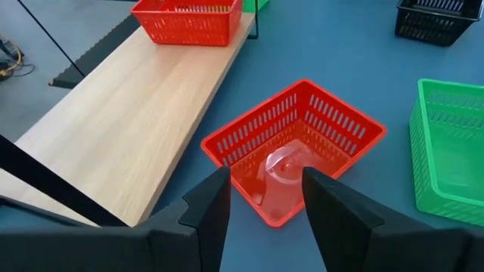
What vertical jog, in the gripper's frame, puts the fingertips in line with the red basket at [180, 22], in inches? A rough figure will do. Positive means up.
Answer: +4
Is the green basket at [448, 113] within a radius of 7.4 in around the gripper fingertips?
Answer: No.
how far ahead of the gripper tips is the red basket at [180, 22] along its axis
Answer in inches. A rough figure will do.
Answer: 11
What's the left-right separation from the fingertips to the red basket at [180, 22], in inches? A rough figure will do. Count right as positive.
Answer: -4
